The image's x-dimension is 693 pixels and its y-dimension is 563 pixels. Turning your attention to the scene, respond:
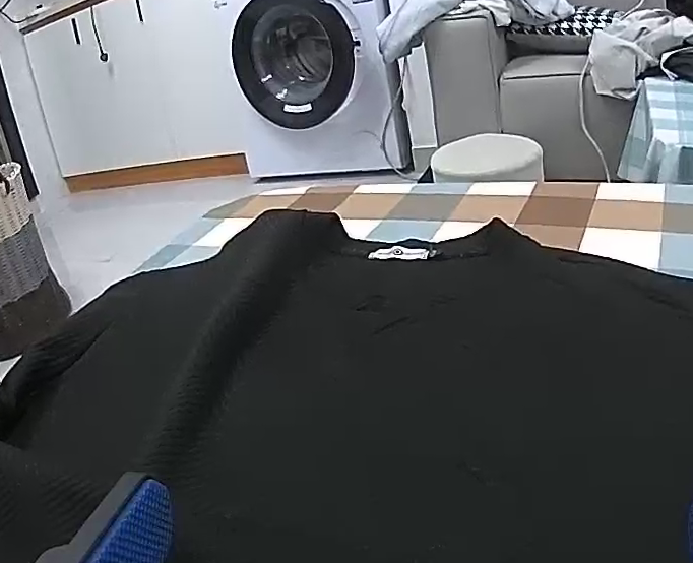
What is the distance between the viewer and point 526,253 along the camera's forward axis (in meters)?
0.46

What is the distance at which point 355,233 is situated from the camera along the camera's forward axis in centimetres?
58.8

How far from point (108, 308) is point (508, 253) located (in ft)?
1.05

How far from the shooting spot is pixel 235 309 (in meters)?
0.44

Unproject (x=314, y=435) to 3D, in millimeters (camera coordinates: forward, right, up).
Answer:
(330, -18, -82)

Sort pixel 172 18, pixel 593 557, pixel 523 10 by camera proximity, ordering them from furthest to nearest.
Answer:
pixel 172 18 > pixel 523 10 > pixel 593 557

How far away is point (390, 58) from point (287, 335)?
150.2 cm

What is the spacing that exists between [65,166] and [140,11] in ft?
3.28

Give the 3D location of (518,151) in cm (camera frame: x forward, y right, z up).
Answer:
(156.2, 44.3, 34.2)

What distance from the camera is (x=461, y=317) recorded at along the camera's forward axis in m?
0.40

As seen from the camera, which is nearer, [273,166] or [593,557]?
[593,557]

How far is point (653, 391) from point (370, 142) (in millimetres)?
1919

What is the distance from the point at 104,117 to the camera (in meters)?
2.70

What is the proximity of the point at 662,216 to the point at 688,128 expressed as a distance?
0.66 meters

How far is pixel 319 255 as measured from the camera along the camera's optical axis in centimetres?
51.4

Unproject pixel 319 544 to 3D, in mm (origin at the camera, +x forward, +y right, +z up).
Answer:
(259, -14, -115)

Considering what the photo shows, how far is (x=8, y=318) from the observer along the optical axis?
1.55 meters

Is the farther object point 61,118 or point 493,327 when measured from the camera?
point 61,118

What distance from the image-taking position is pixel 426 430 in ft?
1.04

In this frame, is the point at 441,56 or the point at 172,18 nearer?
the point at 441,56

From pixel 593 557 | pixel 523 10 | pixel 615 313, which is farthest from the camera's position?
pixel 523 10

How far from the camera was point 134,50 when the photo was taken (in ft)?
8.04

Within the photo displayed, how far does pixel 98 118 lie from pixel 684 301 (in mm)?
2851
